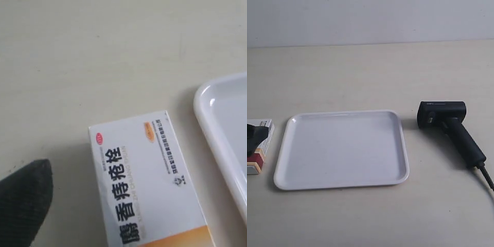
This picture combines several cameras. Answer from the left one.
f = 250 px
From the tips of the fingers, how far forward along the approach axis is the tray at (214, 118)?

4.3 inches

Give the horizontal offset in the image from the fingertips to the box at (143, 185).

left: 0.3 inches

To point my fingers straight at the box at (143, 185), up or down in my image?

down

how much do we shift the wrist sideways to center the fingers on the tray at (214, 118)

right: 2.1 inches

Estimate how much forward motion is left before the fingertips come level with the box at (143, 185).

0.8 inches

